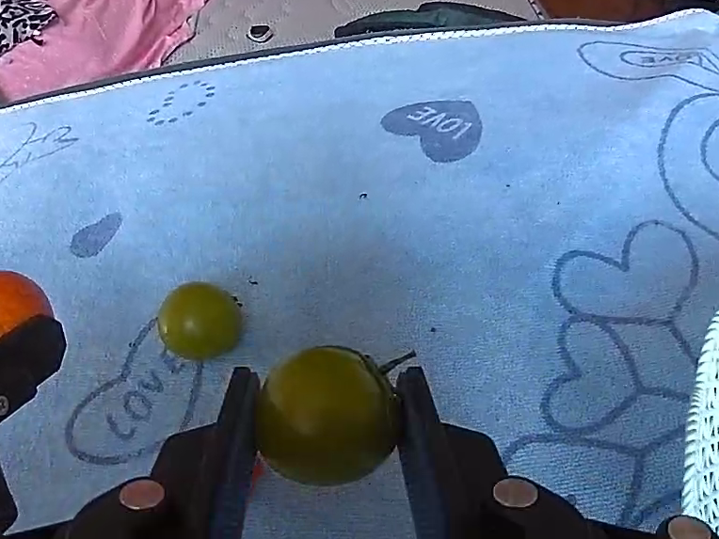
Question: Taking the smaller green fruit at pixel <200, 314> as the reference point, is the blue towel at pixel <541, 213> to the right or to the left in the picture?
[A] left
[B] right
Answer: [B] right

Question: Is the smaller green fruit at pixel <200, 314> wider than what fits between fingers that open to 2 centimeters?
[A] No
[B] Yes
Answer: [B] Yes

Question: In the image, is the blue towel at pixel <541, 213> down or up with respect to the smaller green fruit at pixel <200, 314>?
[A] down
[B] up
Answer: [B] up

